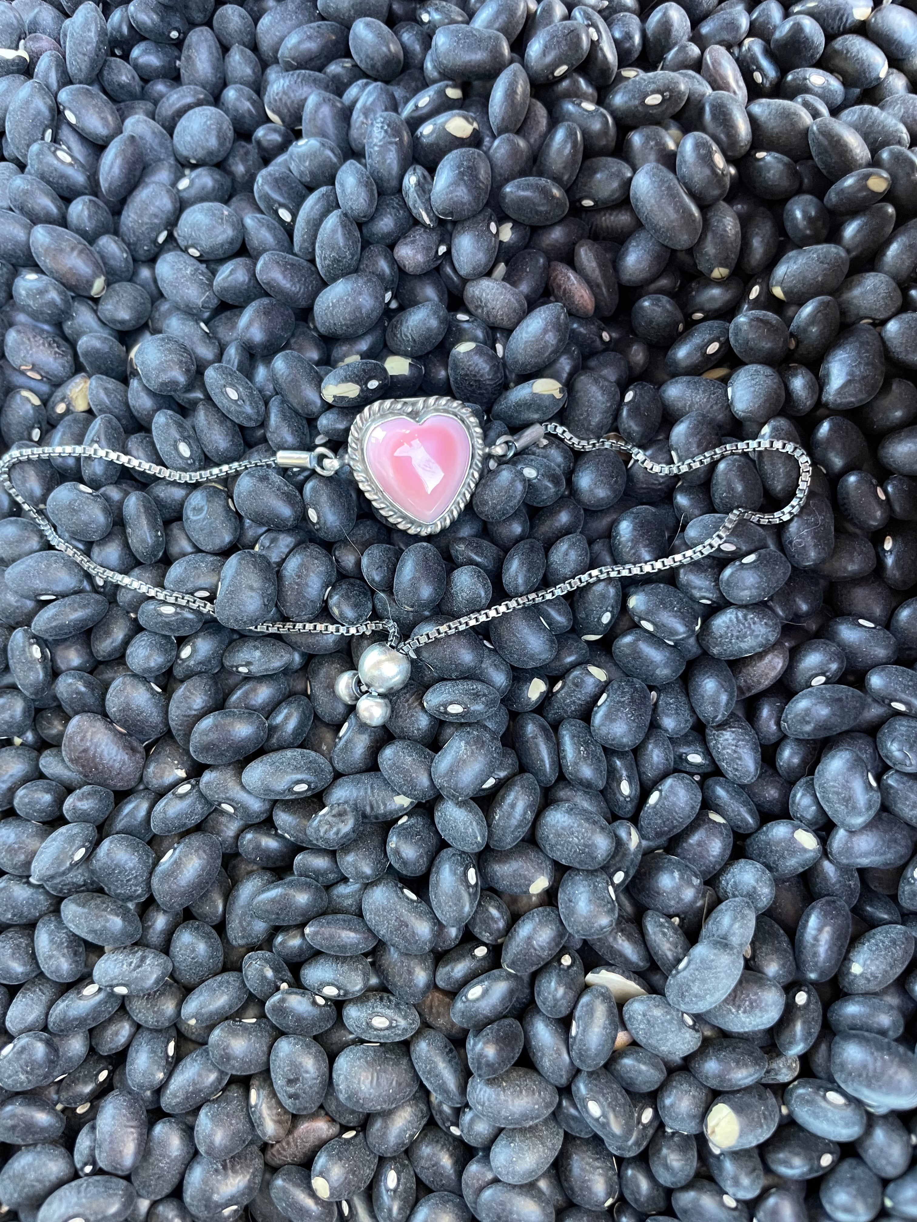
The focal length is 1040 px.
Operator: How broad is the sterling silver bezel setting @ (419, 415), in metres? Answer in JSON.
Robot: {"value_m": 0.019}
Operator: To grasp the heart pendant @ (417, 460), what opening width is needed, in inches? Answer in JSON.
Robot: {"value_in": 0.7}
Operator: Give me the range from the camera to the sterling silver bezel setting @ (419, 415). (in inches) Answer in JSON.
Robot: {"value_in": 5.5}
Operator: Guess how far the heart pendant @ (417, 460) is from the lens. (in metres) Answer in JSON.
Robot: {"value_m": 0.139}
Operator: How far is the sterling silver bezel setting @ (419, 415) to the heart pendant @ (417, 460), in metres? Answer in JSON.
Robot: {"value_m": 0.006}
